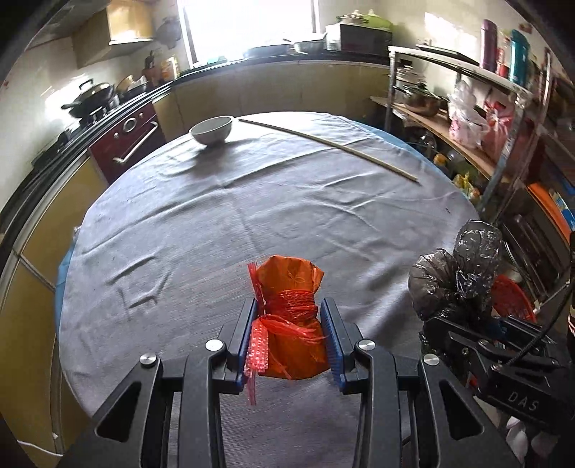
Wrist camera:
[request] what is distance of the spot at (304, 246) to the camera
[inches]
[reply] Roughly 11.1 in.
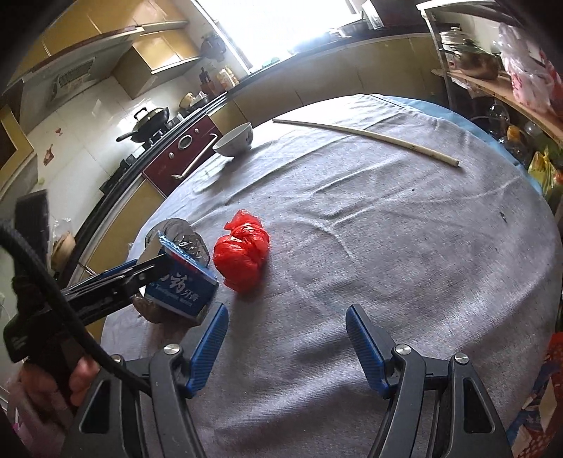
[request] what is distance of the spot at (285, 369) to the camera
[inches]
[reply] Roughly 5.9 in.
